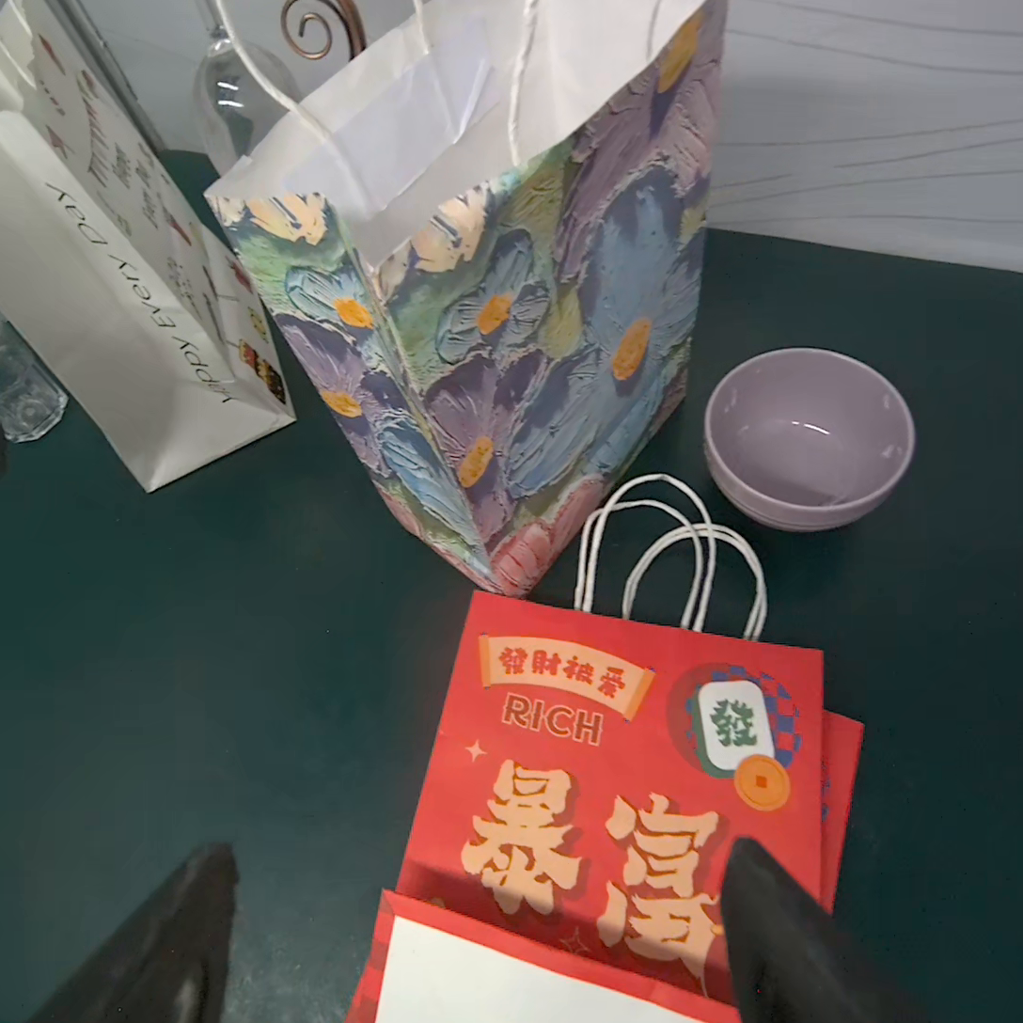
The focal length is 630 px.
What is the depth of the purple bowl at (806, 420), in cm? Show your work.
Actual span: about 11.8 cm
Opposite edges: (809, 348), (809, 530)
Span in pixels = 530 - 348 = 182 px
Depth = focal length * actual span / span in pixels = 630 * 11.8 / 182 = 40.8 cm
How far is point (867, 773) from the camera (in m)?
0.35
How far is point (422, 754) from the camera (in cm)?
40.3
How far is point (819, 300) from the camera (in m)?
0.51
